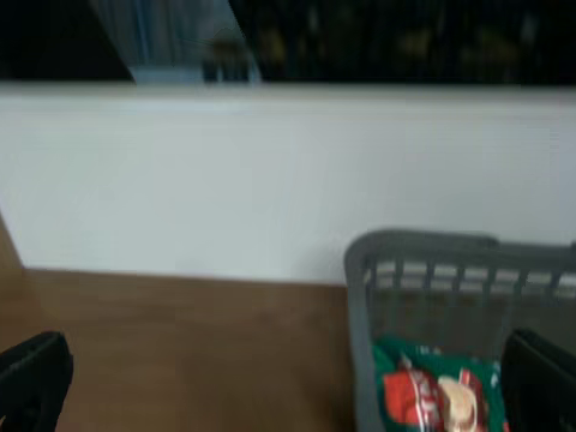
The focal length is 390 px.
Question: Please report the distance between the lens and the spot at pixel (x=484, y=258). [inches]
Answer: 18.8 inches

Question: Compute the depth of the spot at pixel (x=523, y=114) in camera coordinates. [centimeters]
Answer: 62.0 centimeters

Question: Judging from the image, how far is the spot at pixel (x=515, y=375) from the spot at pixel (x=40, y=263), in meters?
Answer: 0.912 meters

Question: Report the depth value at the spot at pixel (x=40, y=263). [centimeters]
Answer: 78.9 centimeters

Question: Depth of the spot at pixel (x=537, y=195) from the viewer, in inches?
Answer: 27.3 inches

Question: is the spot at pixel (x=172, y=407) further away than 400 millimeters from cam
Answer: yes

